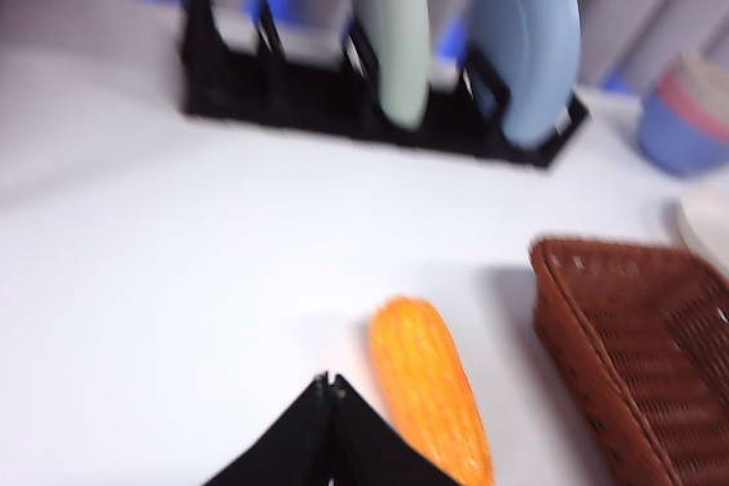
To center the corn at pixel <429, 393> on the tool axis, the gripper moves 2 inches right and 4 inches down.
